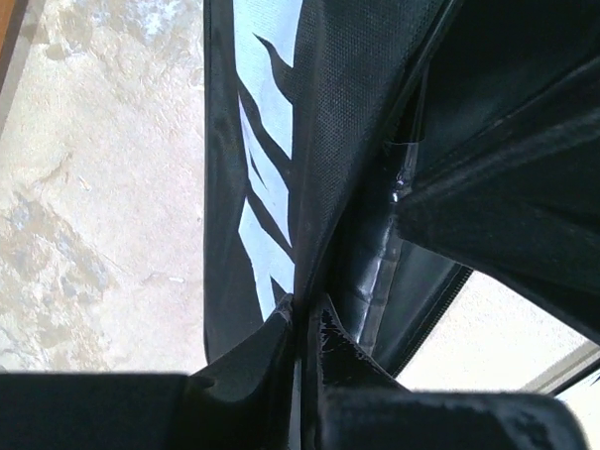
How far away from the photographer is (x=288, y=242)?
19.4 cm

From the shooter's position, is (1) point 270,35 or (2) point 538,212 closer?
(2) point 538,212

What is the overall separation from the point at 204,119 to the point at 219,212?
4.4cm

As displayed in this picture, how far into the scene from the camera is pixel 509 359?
0.201 meters

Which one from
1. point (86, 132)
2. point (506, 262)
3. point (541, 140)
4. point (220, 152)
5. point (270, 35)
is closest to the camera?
point (541, 140)

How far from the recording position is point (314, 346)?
0.097m

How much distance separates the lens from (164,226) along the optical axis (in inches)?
9.41

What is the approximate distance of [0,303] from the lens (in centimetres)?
32.3

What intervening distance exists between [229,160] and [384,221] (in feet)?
0.259

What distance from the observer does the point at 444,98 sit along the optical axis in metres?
0.158

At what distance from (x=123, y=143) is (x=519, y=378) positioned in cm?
23.3

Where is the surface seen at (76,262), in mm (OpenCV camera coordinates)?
(-139, 23, 276)

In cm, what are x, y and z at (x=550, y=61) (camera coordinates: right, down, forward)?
(8.8, -5.7, 14.2)

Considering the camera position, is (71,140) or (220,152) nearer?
(220,152)

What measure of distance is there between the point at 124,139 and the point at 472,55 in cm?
16.9

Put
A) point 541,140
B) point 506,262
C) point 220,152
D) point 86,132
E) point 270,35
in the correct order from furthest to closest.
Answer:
point 86,132
point 220,152
point 270,35
point 506,262
point 541,140

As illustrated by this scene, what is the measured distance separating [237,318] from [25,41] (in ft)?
0.565

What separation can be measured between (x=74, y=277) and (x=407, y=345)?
8.34 inches

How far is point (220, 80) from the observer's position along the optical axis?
0.594 ft

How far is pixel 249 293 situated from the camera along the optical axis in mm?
219

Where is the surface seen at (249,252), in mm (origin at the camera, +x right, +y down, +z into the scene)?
(-24, 13, 209)

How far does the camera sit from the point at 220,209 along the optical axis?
0.684 ft
